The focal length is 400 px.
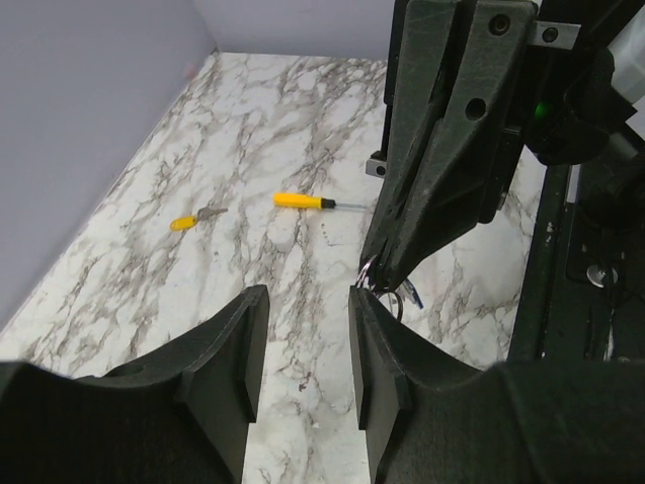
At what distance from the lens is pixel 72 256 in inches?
26.45

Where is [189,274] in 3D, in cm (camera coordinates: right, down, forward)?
(-19.7, 4.9, 59.2)

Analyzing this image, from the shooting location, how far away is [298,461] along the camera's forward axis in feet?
1.404

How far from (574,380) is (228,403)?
0.248ft

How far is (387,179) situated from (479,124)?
43 mm

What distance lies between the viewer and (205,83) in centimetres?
84.1

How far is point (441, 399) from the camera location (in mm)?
43

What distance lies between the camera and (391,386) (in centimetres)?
6.4

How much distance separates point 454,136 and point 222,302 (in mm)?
455

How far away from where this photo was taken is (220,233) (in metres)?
0.618

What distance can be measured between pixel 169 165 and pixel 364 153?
0.361m

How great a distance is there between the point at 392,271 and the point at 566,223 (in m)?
0.439

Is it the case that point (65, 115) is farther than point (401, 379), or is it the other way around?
point (65, 115)

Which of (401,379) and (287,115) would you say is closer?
(401,379)

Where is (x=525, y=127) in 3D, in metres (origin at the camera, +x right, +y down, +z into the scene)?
(0.097, -0.055, 0.189)

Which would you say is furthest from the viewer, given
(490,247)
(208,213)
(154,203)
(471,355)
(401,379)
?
(154,203)

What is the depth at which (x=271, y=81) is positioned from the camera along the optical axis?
2.579 feet

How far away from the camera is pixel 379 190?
0.587m

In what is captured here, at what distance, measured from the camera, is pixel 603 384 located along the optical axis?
0.032 metres

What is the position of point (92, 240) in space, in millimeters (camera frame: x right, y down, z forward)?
(-395, -3, 680)

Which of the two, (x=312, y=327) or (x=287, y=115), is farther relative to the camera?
(x=287, y=115)

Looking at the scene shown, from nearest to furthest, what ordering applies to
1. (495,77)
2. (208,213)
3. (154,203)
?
(495,77)
(208,213)
(154,203)

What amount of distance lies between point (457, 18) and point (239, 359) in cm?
16.1
